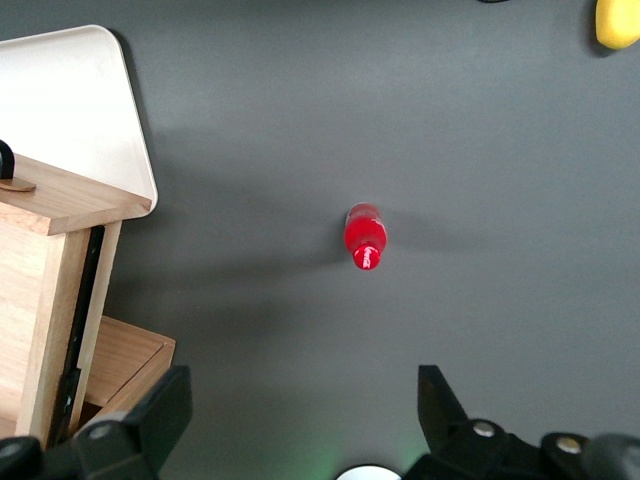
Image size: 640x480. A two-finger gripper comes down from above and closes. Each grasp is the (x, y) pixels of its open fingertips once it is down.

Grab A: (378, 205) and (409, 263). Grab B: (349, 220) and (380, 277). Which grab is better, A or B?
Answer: B

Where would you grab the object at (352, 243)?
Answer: [[342, 237], [393, 253]]

